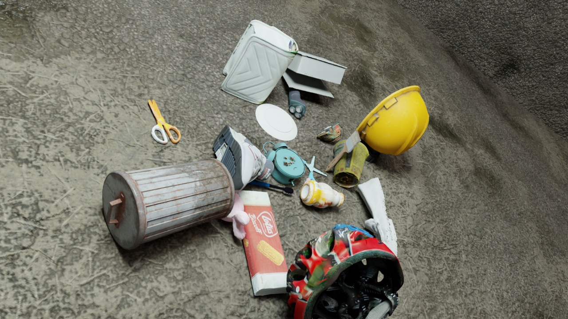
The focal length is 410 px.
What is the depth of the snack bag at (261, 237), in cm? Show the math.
Edges: (251, 190), (273, 294)
True size across the view ≈ 21.8 cm
Size in the image = √((273 - 251)² + (294 - 190)²) = 106 px
Depth = focal length × true size / size in the image = 410 × 21.8 / 106 = 84.3 cm
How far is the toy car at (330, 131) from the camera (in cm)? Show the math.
Edges: (316, 137), (341, 128)
True size across the view ≈ 7.9 cm
Size in the image = √((341 - 316)² + (137 - 128)²) = 27 px
Depth = focal length × true size / size in the image = 410 × 7.9 / 27 = 120.0 cm
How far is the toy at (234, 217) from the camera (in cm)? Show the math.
Edges: (236, 192), (241, 240)
True size across the view ≈ 9.6 cm
Size in the image = √((241 - 236)² + (240 - 192)²) = 48 px
Depth = focal length × true size / size in the image = 410 × 9.6 / 48 = 82.0 cm
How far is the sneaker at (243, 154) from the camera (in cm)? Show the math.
Edges: (218, 134), (265, 180)
True size across the view ≈ 14.2 cm
Size in the image = √((265 - 218)² + (180 - 134)²) = 66 px
Depth = focal length × true size / size in the image = 410 × 14.2 / 66 = 88.2 cm
